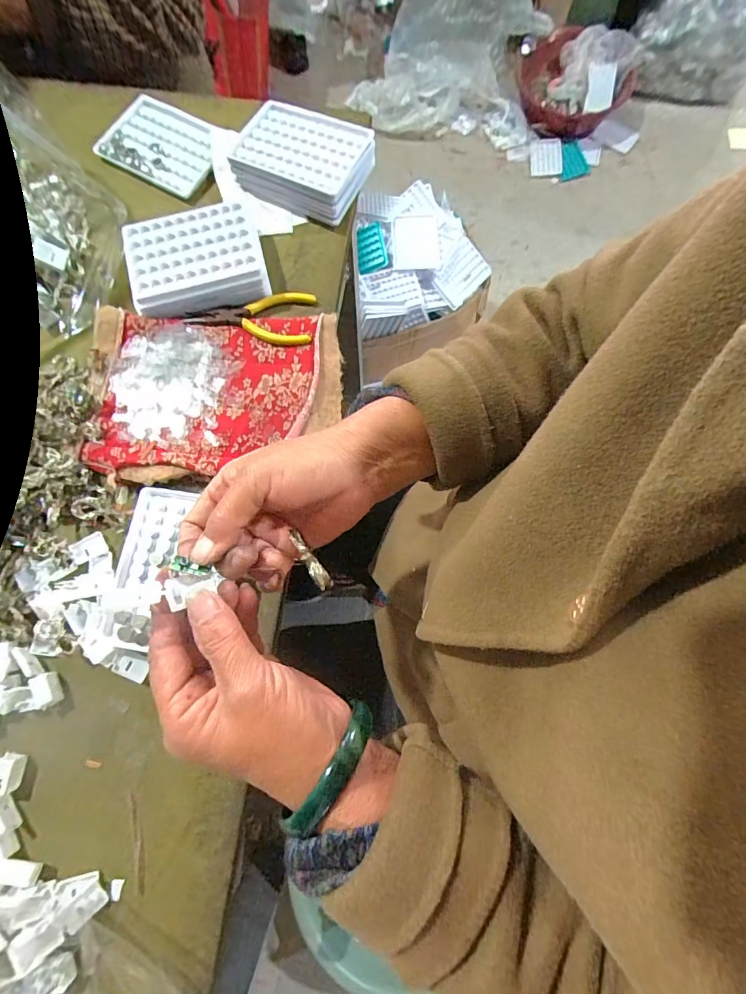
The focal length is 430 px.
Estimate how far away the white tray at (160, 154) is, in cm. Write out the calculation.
Opposite edges: (113, 123), (212, 171)
Real size ≈ 12.2 cm
Size in the image = √((212 - 113)² + (171 - 123)²) = 110 px
Depth = focal length · real size / size in the image = 430 · 12.2 / 110 = 47.7 cm
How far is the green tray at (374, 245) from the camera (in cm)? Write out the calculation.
Opposite edges: (366, 222), (375, 273)
Real size ≈ 10.4 cm
Size in the image = √((375 - 366)² + (273 - 222)²) = 52 px
Depth = focal length · real size / size in the image = 430 · 10.4 / 52 = 86.0 cm
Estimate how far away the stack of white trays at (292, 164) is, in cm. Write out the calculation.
Opposite edges: (238, 132), (366, 182)
Real size ≈ 14.4 cm
Size in the image = √((366 - 238)² + (182 - 132)²) = 137 px
Depth = focal length · real size / size in the image = 430 · 14.4 / 137 = 45.2 cm
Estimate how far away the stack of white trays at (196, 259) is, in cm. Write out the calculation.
Opposite edges: (127, 278), (261, 247)
Real size ≈ 13.5 cm
Size in the image = √((261 - 127)² + (278 - 247)²) = 138 px
Depth = focal length · real size / size in the image = 430 · 13.5 / 138 = 42.1 cm
